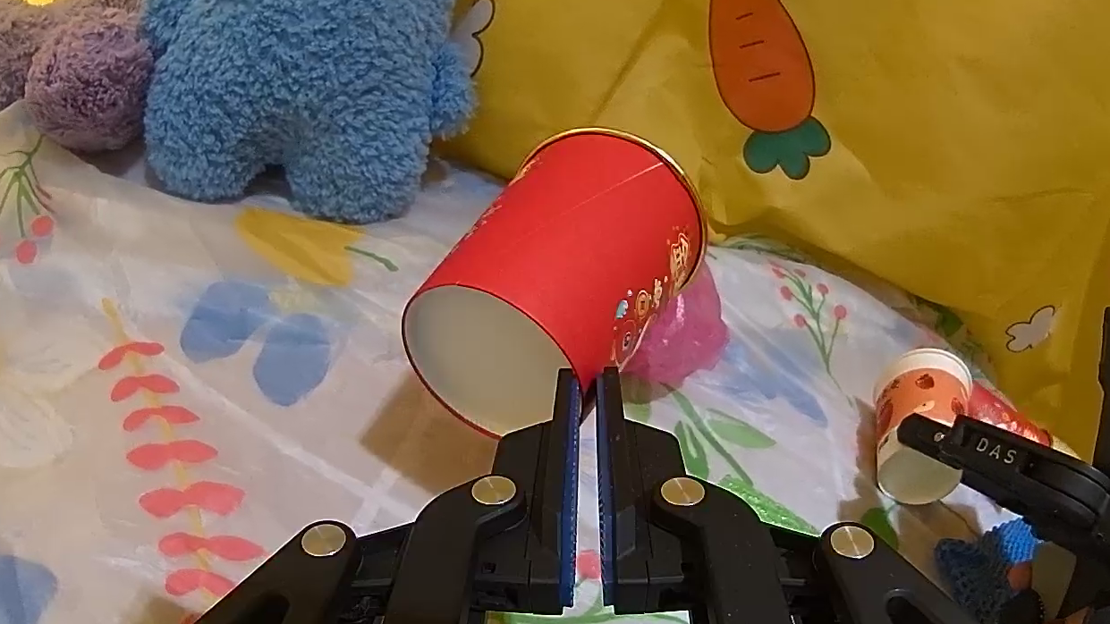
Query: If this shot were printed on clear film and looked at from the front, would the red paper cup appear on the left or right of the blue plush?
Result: Right.
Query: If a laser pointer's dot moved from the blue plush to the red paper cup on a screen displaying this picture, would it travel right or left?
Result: Right.
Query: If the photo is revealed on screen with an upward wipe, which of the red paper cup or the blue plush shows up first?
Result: The red paper cup.
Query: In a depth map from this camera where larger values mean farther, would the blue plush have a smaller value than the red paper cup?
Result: No.
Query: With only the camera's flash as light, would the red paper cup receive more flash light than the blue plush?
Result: Yes.
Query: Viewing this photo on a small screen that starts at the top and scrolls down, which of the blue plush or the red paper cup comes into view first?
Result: The blue plush.
